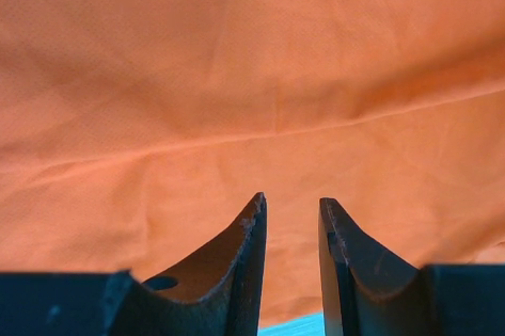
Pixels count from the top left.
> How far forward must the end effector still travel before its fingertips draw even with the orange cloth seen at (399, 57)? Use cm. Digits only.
9.6
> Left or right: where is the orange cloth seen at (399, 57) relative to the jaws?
right
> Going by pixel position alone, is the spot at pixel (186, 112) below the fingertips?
no
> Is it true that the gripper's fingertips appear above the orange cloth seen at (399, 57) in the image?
no
